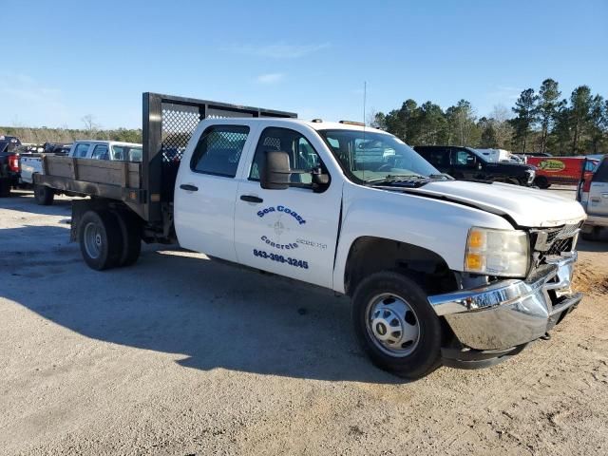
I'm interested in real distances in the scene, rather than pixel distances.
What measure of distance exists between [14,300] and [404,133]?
164 ft

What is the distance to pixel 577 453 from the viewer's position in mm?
2920

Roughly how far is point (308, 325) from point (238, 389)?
1.48 metres

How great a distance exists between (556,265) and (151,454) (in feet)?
10.5

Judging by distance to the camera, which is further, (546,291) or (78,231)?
(78,231)

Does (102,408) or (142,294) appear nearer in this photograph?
(102,408)

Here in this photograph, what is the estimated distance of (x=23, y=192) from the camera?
19.0 meters

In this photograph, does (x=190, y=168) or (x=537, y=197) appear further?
(x=190, y=168)

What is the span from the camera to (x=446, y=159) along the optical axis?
18.1 m

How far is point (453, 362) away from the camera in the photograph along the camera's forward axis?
3498 mm

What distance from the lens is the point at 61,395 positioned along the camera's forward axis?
3.45m

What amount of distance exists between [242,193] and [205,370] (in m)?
1.81

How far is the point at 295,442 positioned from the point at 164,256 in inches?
212

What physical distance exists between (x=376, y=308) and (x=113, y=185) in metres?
4.15

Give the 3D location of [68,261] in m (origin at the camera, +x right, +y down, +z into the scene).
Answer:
(-3.51, 0.50, 7.35)

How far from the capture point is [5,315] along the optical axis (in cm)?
499

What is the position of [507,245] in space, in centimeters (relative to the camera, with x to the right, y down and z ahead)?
(141, 12, 341)

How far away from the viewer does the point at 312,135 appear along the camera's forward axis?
4574 millimetres

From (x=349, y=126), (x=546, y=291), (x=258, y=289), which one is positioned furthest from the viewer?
(x=258, y=289)

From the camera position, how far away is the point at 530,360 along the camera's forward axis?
13.8 feet

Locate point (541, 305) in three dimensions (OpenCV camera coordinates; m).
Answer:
(1.69, 0.55, 3.52)

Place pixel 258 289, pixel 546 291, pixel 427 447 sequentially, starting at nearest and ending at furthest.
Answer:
pixel 427 447 < pixel 546 291 < pixel 258 289

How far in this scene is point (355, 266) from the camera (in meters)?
4.25
